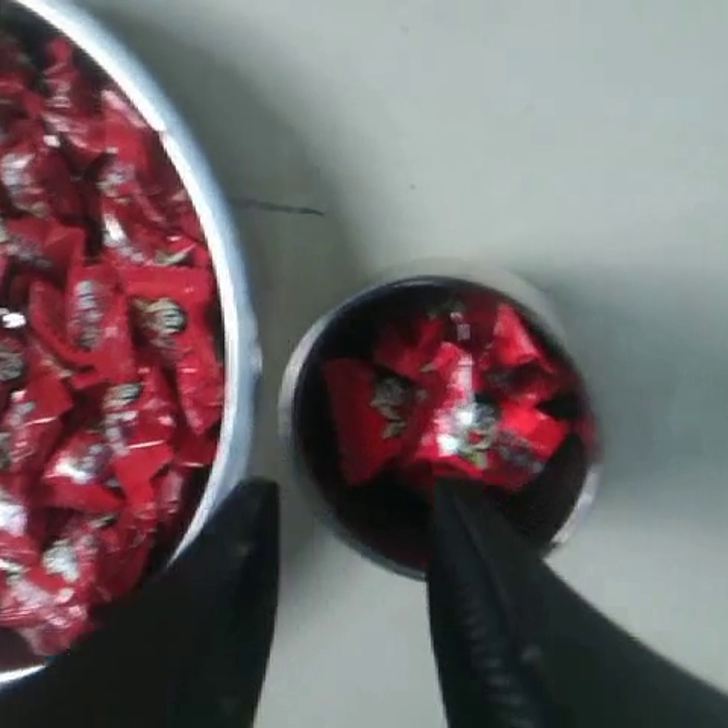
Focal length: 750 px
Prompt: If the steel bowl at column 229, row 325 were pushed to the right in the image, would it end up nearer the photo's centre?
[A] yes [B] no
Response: A

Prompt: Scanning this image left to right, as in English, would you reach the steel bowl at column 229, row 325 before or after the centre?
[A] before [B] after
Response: A

